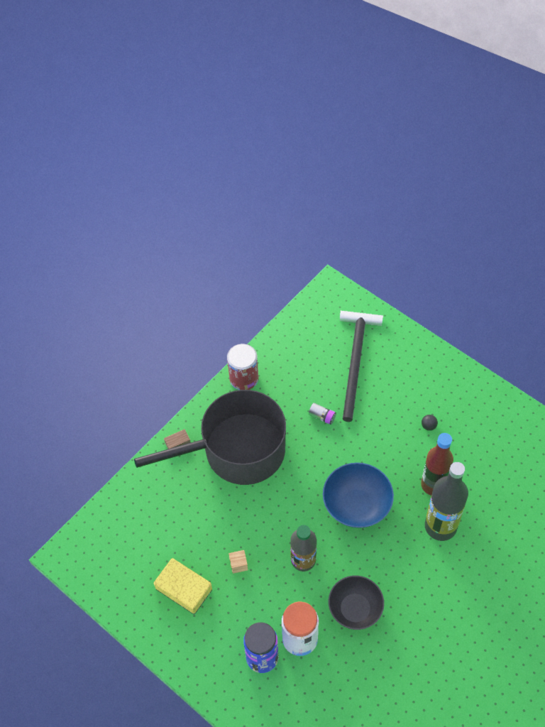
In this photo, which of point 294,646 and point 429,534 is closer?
point 294,646

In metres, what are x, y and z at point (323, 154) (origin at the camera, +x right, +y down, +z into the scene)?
(0.200, -0.823, 4.119)

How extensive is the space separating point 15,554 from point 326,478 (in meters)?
1.244

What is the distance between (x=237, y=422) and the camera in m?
2.586

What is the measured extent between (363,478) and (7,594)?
132.2 centimetres

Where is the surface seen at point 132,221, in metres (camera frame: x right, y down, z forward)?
(-0.531, -0.539, 3.962)

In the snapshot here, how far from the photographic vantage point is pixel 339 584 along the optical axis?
2331 millimetres

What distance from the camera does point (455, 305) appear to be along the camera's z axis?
3.725 meters

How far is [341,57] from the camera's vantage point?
440.6cm

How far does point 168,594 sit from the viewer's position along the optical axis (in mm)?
2331

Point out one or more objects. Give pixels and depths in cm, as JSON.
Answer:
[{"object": "bowl", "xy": [356, 602], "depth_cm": 233.9}, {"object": "ball", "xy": [429, 422], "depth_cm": 253.7}]

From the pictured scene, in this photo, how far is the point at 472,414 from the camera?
2.588 metres

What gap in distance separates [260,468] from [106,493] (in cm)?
37.8

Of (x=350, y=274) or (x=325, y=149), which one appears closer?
(x=350, y=274)

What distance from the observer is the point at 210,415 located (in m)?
2.512

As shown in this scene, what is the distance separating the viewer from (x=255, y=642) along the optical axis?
7.069 ft

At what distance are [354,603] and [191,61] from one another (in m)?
2.803

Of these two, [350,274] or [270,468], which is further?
[350,274]
